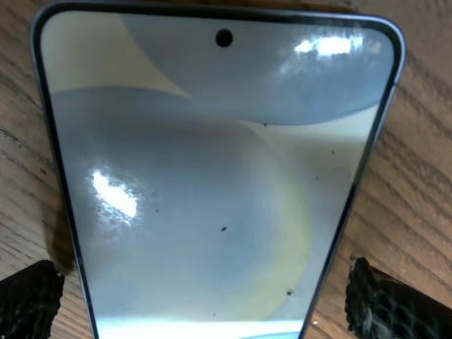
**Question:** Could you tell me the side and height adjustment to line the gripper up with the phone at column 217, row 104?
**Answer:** right 0.1 inches, up 2.2 inches

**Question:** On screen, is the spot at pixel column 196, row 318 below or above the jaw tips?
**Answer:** below

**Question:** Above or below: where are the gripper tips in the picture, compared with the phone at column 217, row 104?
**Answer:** below

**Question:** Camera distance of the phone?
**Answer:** 2.7 inches

